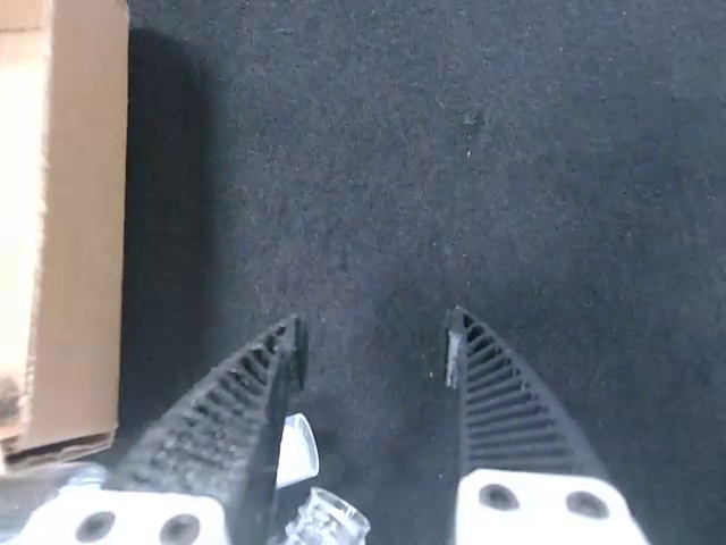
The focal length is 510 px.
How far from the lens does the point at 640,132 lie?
193mm

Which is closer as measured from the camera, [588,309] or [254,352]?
[254,352]

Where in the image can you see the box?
(62, 227)

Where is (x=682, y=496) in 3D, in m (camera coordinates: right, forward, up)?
(0.103, 0.163, -0.073)

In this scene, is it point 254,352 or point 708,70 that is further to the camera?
point 708,70

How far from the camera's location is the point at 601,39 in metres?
0.20

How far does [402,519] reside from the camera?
16.2cm

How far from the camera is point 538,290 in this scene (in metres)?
0.18

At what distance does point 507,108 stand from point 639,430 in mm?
121

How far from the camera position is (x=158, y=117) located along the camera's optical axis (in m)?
0.19

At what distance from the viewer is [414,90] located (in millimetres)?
197

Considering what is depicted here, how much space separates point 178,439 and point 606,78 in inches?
7.67

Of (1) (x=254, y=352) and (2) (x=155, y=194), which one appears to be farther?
(2) (x=155, y=194)

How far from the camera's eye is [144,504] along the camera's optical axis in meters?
0.08

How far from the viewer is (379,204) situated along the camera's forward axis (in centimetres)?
18.6

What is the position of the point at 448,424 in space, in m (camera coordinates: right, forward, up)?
(0.030, 0.168, -0.051)

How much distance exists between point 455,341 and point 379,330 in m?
0.05
